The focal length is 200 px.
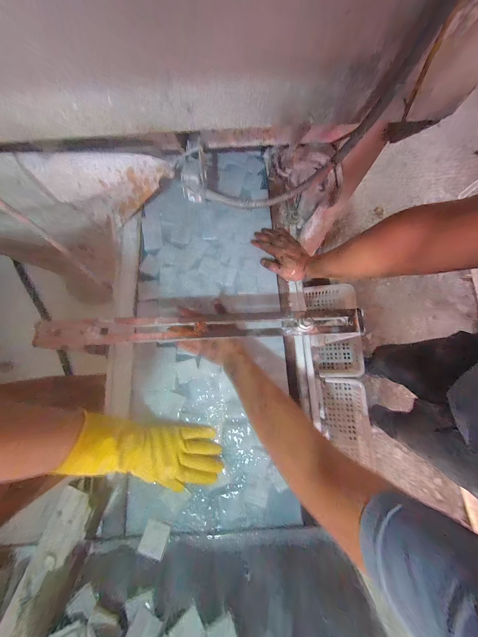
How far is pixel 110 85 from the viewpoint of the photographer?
11.58 inches

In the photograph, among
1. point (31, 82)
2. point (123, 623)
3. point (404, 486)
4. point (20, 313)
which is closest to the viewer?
point (31, 82)

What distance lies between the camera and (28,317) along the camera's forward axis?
106.3cm

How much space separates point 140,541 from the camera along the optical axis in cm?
39.4

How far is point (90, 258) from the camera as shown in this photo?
0.72m

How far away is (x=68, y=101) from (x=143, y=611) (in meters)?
0.85

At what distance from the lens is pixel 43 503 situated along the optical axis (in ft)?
1.46

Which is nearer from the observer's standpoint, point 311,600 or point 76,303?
point 311,600

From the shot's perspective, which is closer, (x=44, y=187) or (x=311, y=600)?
(x=311, y=600)

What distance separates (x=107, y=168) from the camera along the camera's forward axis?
43.7cm

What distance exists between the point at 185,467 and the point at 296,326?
0.36 metres

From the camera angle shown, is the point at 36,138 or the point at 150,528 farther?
the point at 150,528

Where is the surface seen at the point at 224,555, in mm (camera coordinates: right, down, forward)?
(-29, 463, 392)

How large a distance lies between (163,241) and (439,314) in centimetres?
148.2

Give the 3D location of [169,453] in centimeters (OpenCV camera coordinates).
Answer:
(-13.8, 26.8, 40.0)

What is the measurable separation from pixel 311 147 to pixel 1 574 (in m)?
1.05

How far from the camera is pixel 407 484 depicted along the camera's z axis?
913 millimetres

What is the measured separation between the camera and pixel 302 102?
0.32m

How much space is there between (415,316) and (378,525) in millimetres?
1371

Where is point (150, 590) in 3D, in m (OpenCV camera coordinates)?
(-0.164, 0.504, 0.373)

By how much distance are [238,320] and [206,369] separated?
16.6cm

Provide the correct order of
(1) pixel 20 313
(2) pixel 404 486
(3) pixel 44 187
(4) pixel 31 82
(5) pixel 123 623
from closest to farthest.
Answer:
1. (4) pixel 31 82
2. (5) pixel 123 623
3. (3) pixel 44 187
4. (2) pixel 404 486
5. (1) pixel 20 313

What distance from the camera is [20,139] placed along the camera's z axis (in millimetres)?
344
